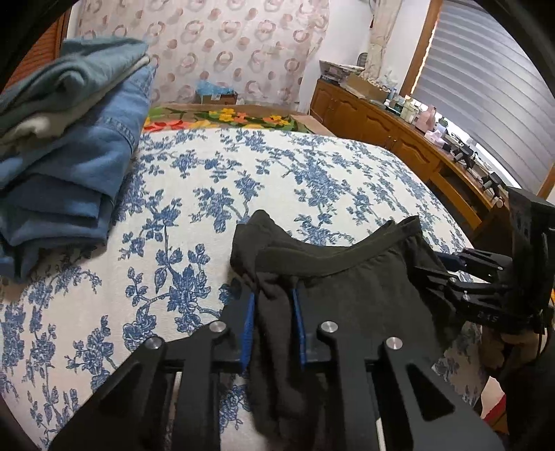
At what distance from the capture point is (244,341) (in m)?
0.071

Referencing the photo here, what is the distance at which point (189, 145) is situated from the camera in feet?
0.826

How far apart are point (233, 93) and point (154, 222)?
1828 mm

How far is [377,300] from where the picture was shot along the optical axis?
0.507 ft

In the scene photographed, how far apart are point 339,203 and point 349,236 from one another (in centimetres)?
5.0

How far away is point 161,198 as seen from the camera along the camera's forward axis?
182mm

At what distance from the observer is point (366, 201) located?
0.256m

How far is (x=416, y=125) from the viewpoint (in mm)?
1219

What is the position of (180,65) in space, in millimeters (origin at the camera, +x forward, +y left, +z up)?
(1257, 804, 1401)

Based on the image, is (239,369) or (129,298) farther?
(129,298)

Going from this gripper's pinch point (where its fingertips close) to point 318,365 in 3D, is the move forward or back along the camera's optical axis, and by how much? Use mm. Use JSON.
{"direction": "back", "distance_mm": 69}

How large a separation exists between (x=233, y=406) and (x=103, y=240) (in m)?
0.153

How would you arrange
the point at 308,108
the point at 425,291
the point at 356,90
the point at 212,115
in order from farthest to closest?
the point at 308,108, the point at 356,90, the point at 212,115, the point at 425,291

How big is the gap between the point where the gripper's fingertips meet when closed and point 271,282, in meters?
0.009

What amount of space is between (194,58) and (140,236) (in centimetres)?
192.4

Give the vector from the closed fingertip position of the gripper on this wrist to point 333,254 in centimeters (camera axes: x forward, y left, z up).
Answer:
(4.0, -4.8, 1.6)

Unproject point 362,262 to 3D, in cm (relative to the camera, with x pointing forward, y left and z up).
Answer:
(17.5, -7.6, -2.8)

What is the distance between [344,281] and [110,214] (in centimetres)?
20.3

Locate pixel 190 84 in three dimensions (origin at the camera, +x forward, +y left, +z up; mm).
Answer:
(1433, 748, 1282)

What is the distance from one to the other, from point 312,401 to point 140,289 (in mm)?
133

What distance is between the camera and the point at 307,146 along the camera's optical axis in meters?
0.319

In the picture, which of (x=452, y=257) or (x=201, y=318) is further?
(x=452, y=257)

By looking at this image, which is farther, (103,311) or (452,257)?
(452,257)

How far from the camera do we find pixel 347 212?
23.1 centimetres

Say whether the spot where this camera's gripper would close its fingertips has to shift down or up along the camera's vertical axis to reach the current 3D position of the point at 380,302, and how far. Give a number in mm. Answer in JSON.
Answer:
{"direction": "down", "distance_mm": 24}

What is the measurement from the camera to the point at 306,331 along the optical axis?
7.5 centimetres

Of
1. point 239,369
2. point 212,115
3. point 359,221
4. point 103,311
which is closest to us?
point 239,369
